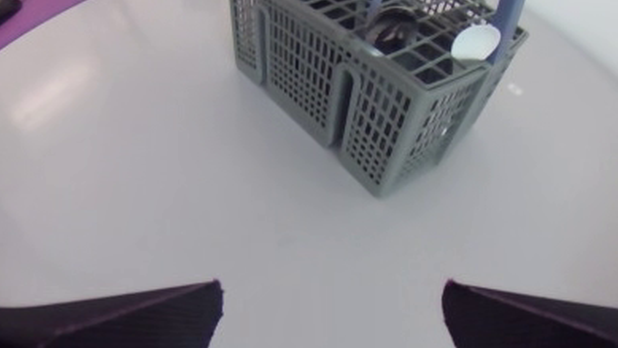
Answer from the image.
What's the z-distance of point (275, 229) from the camera?
Roughly 26.1 cm.
camera to the basket @ (375, 65) distance pls
19.9 cm, roughly.
Quick one: point (599, 45) or point (283, 309), which is farther out from the camera?
point (599, 45)
Is point (332, 67) further away from the camera than point (309, 191)? Write 1 for yes and 0 for no.
0
Camera distance of point (367, 96)?
22.4 cm from the camera.
distance camera point (370, 91)
It's about 21.8 cm away.
what's the real distance the basket @ (375, 65) to point (367, 96)
2.8 cm
Give me the direct distance from point (283, 309) to point (332, 67).
Around 16.5 cm, point to point.
